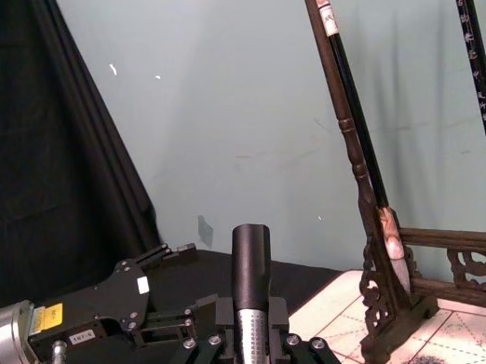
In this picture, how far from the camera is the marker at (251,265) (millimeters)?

164 mm

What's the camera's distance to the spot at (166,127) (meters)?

0.714 m

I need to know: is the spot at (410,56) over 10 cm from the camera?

yes

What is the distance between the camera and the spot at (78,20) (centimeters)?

82.5 cm

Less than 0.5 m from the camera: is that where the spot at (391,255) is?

yes

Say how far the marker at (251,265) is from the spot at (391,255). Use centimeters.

17.7 cm

